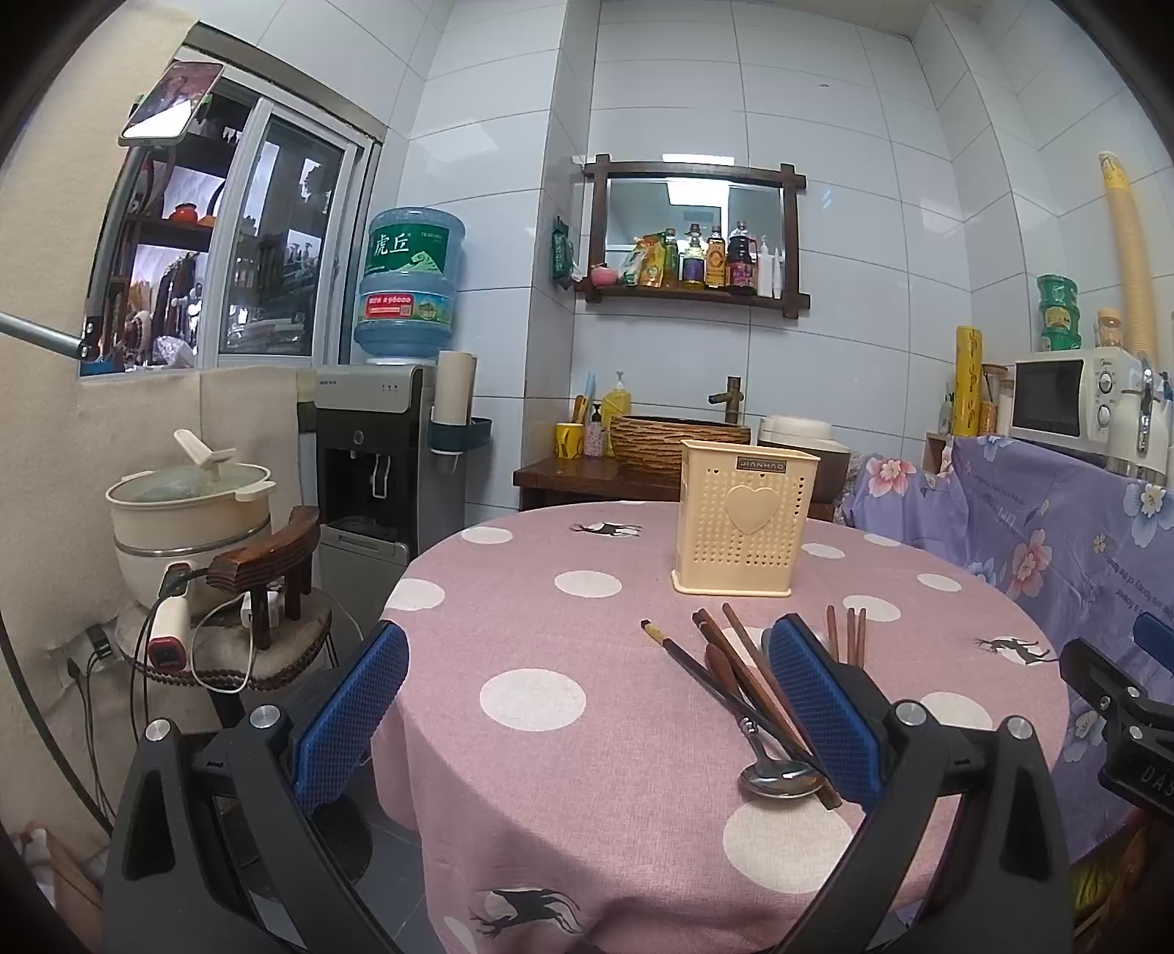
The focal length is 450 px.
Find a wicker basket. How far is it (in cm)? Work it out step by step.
Position in the image: (642, 442)
Opposite edges: (676, 474), (681, 419)
Apparent span = sqrt((681 - 676)^2 + (474 - 419)^2) = 55 px
Actual span: about 13.4 cm
Distance = focal length * actual span / apparent span = 450 * 13.4 / 55 = 109.6 cm
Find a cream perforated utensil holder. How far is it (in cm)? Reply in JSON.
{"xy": [743, 498], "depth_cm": 43.2}
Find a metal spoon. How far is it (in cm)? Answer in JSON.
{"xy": [768, 780], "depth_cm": 19.0}
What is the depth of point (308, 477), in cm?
100.6
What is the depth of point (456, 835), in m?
0.199
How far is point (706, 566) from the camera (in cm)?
45.4
